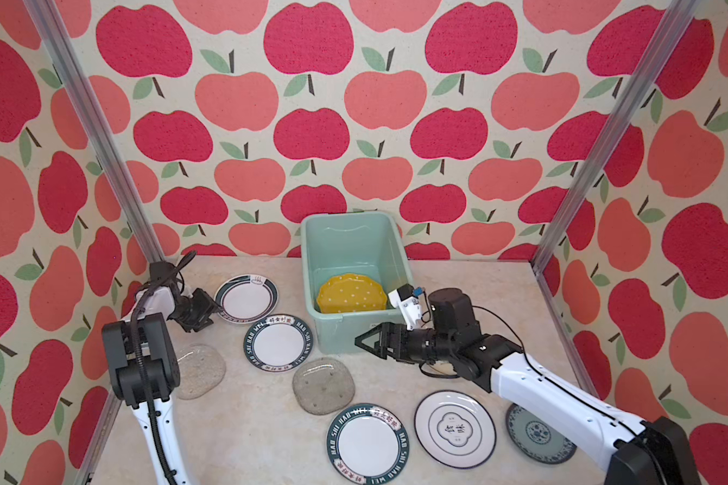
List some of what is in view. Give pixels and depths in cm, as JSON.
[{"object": "yellow polka dot plate", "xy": [342, 294], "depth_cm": 114.1}, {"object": "large green rim lettered plate", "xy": [368, 444], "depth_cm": 87.1}, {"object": "white plate black line pattern", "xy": [454, 428], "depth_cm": 89.5}, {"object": "grey clear glass plate", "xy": [322, 385], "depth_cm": 97.4}]
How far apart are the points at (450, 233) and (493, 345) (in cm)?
65.9
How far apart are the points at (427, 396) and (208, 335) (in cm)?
58.9
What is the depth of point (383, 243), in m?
1.123
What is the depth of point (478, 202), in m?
1.115
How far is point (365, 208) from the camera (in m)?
1.137
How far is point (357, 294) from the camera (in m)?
1.144
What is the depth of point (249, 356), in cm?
100.7
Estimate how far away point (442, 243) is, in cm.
123.2
